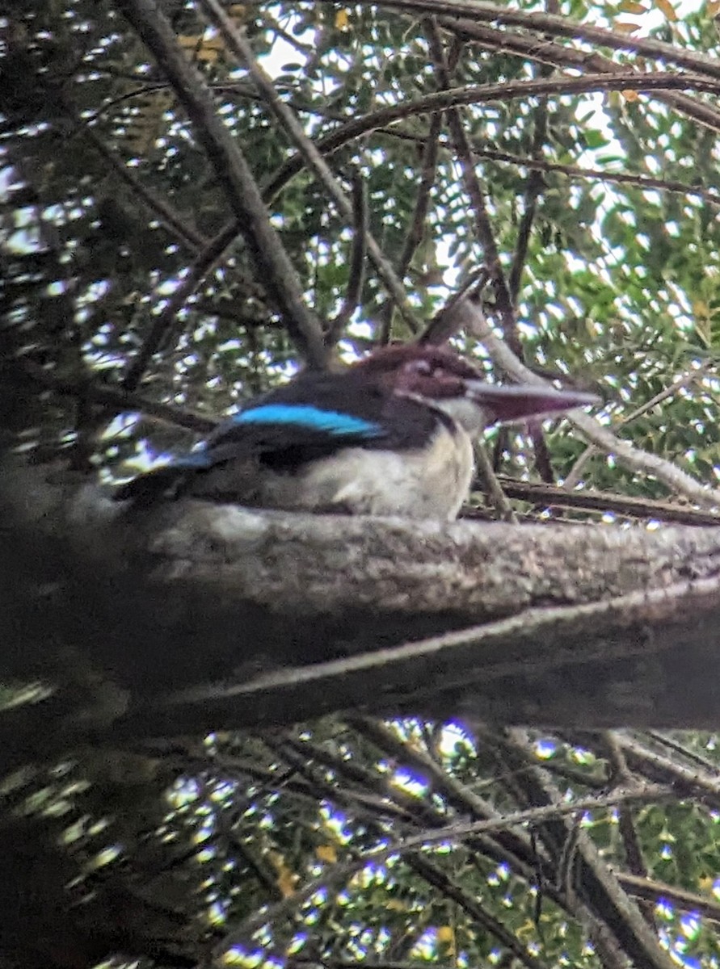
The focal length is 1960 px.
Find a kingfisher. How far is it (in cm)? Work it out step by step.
Position in the image: (356, 437)
Edges: (115, 495), (597, 398)
Size in the image = √((597 − 115)² + (495 − 398)²) = 492 px
Actual size ≈ 19.5 cm
Depth = focal length × actual size ÷ size in the image = 1960 × 19.5 ÷ 492 = 77.7 cm
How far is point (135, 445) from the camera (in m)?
0.607
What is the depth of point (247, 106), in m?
0.827
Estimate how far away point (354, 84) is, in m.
0.925
